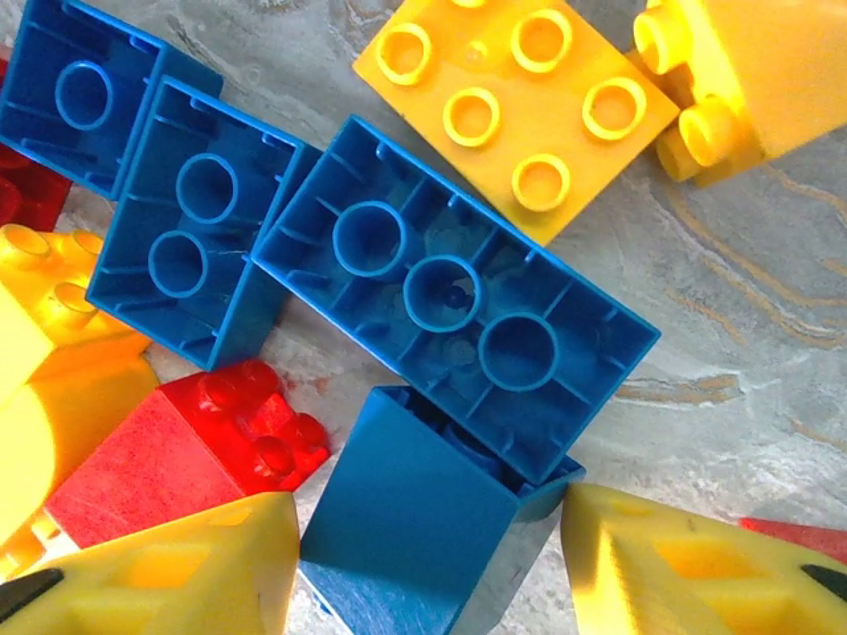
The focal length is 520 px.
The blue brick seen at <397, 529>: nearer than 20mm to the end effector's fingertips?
Yes

